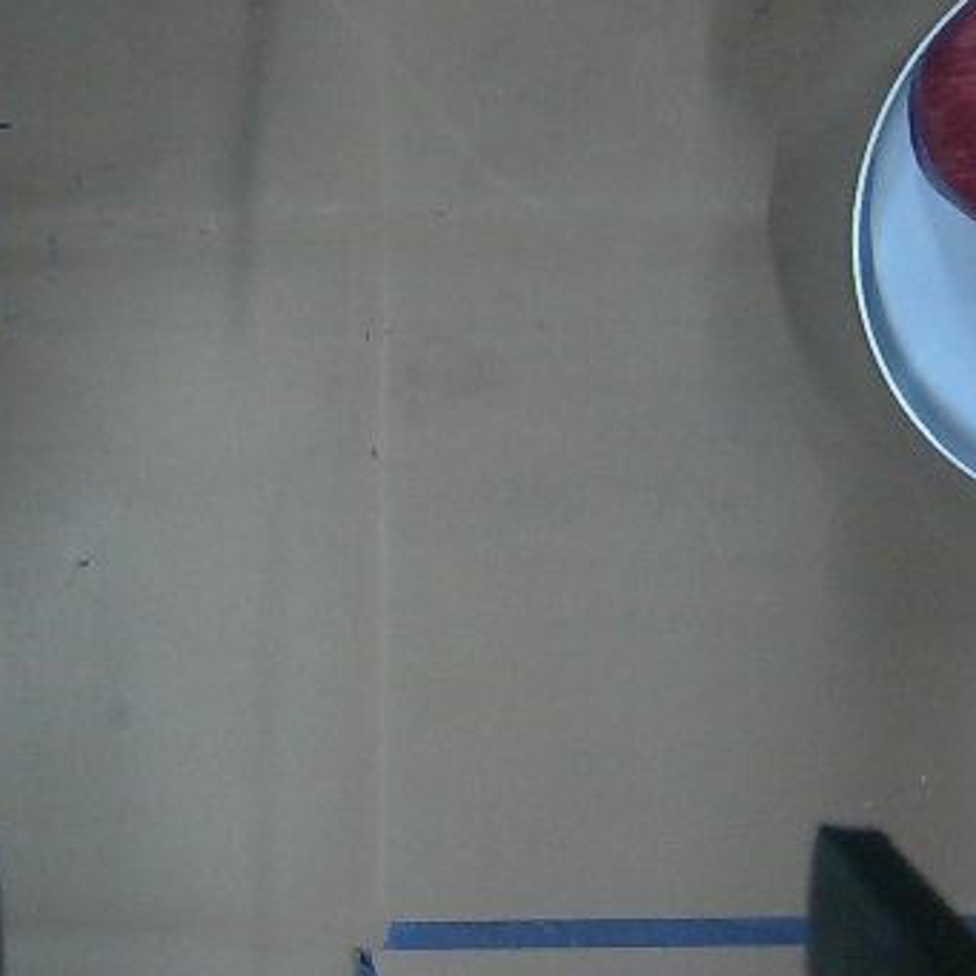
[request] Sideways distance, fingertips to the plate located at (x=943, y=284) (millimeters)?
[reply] right by 187 mm
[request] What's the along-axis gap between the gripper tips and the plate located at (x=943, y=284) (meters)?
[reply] approximately 0.264 m
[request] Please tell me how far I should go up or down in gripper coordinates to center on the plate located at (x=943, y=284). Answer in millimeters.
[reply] up by 64 mm
